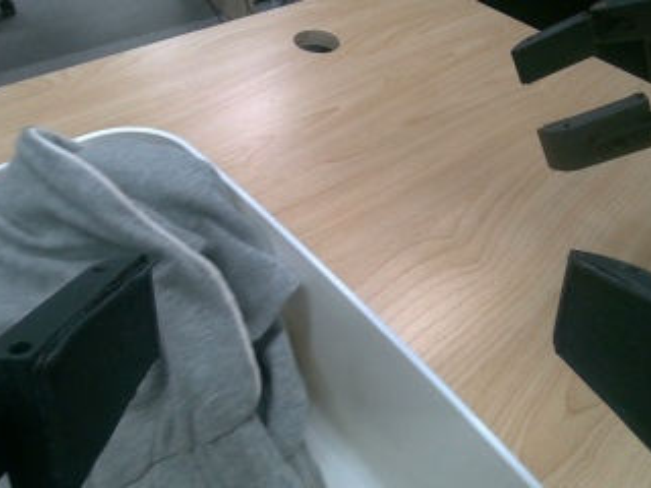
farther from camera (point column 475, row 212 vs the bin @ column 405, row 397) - point column 475, row 212
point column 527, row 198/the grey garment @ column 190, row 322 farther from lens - point column 527, row 198
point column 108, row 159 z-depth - 162 mm
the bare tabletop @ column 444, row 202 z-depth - 335 mm
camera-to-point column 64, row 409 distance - 61 mm
